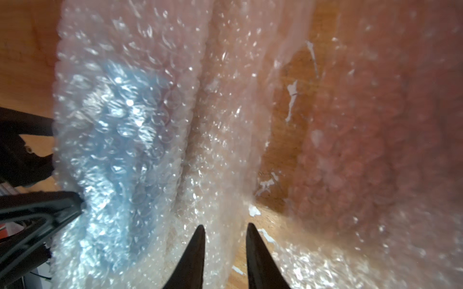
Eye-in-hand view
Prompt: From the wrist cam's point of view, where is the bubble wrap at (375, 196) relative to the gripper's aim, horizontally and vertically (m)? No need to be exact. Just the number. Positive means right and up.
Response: [0.08, 0.03]

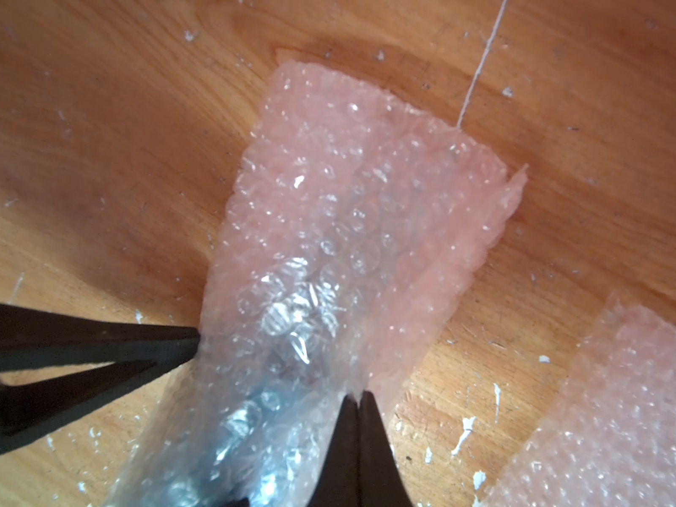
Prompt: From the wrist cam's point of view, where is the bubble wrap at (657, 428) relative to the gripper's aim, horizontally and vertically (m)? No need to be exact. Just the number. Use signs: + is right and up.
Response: [0.13, -0.04]

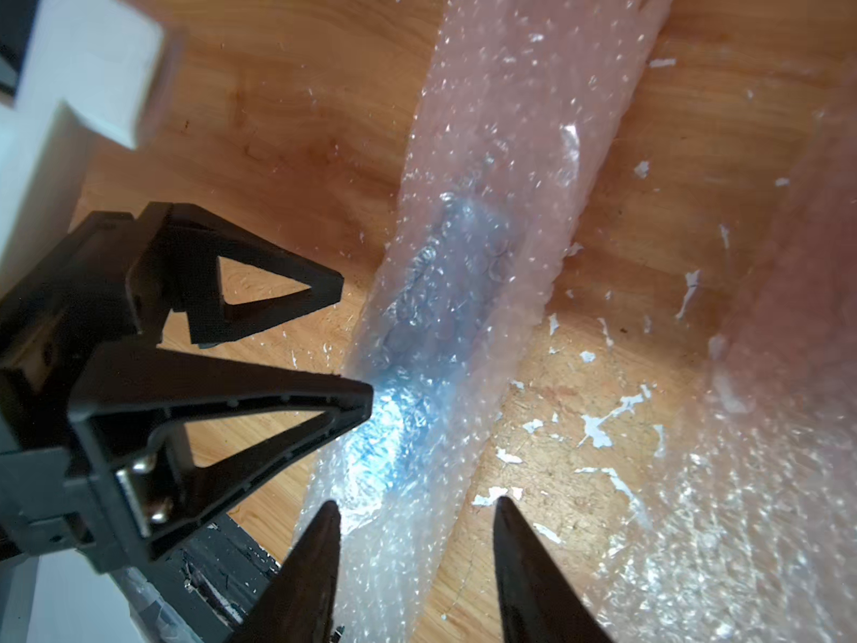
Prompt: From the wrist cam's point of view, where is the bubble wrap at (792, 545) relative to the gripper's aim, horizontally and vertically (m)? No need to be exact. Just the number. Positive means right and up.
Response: [0.15, -0.06]

